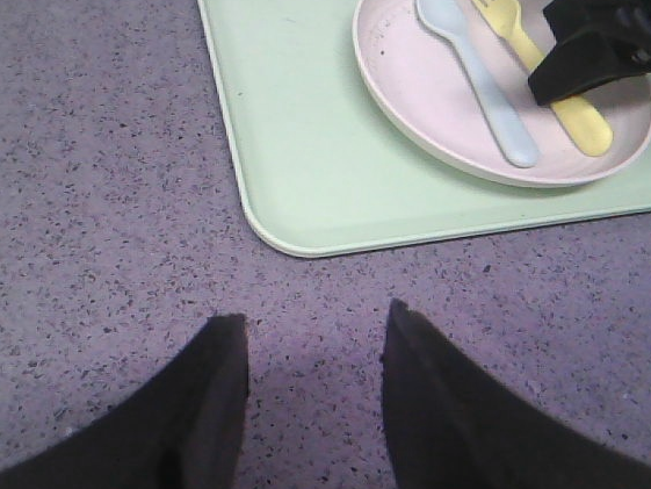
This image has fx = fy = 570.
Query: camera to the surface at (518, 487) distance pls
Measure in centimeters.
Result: Approx. 6.3 centimetres
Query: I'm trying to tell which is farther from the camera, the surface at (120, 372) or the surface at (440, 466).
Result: The surface at (120, 372)
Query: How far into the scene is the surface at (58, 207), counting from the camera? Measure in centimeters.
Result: Approx. 27.9 centimetres
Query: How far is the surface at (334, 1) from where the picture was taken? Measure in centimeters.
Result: Approx. 39.4 centimetres
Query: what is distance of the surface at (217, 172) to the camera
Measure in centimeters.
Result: Approx. 30.7 centimetres
